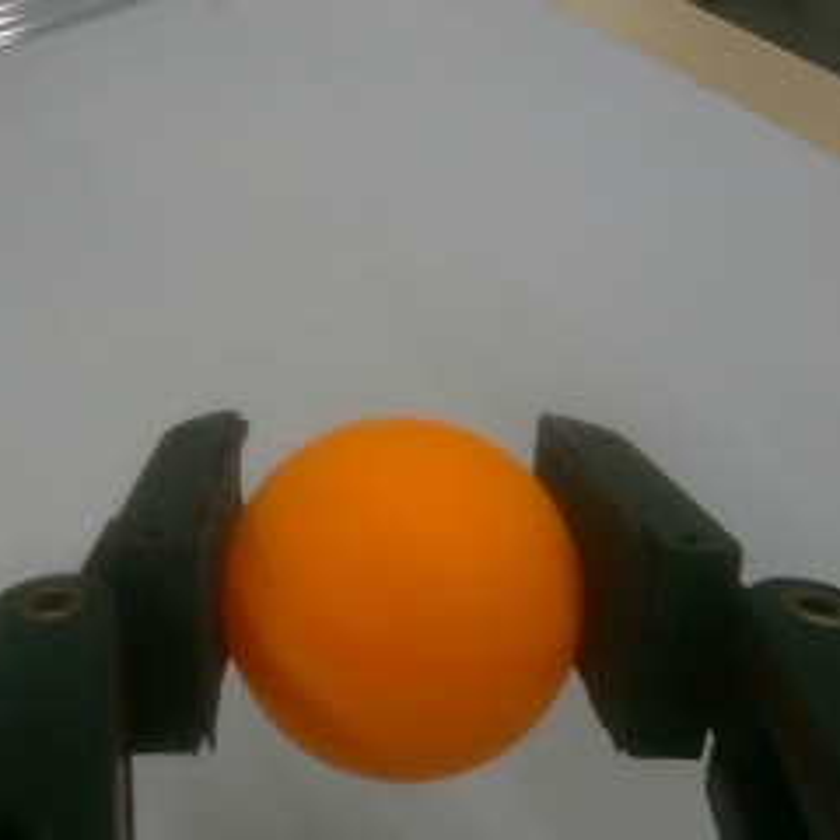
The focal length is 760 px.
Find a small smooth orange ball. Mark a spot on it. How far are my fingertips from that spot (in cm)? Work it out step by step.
Where the fingertips would meet: pixel (377, 464), depth ~ 11.2 cm
Small smooth orange ball: pixel (404, 582), depth ~ 7.2 cm
Forward = object depth - fingertip depth = 7.2 - 11.2 = -4.0 cm
Right of the fingertips ~ -0.1 cm
Down from the fingertips ~ 0.9 cm
Total distance = sqrt(forward**2 + right**2 + down**2) = sqrt((-4.0)**2 + (-0.1)**2 + 0.9**2) = 4.1 cm
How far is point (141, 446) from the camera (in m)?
0.202
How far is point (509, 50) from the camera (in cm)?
31.9
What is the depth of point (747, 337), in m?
0.229
